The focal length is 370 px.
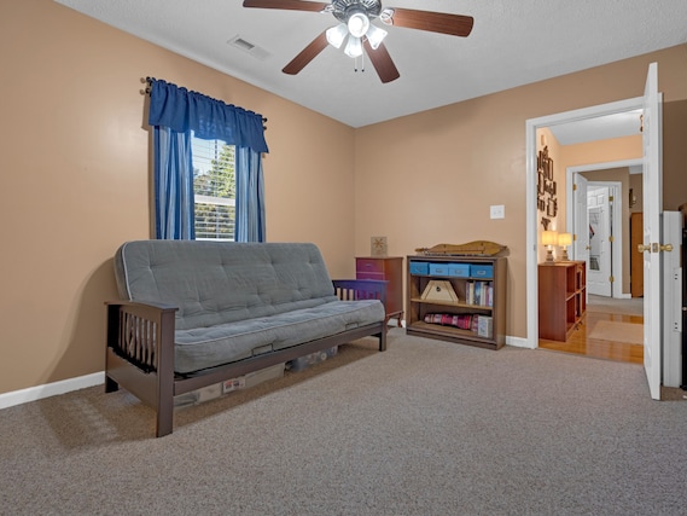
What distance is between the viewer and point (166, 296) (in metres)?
2.32

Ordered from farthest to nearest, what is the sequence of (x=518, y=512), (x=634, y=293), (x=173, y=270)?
(x=634, y=293)
(x=173, y=270)
(x=518, y=512)

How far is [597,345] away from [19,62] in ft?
16.4

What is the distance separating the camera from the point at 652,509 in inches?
51.0

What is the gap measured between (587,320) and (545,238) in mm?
1415

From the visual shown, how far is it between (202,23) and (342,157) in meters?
2.28

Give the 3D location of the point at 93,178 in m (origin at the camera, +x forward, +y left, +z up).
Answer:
(2.42, 1.67, 0.53)

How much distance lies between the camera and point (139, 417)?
1.93 meters

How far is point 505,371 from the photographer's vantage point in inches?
109

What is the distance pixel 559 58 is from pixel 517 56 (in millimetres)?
359

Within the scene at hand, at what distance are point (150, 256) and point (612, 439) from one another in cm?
273

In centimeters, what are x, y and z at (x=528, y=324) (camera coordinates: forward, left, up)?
(349, -171, -62)

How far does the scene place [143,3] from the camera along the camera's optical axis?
7.51 feet

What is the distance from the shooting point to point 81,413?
1974 mm

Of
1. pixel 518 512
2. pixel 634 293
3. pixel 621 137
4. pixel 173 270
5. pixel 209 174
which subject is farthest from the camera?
pixel 634 293

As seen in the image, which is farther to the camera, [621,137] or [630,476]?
[621,137]

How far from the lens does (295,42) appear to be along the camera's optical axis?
109 inches

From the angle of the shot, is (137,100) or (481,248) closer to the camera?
(137,100)

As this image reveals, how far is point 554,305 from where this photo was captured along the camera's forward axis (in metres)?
3.76

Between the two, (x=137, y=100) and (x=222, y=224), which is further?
(x=222, y=224)

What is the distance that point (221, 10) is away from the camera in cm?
238

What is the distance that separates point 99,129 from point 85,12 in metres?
0.75

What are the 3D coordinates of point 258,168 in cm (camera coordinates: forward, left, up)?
(341, 79, 83)
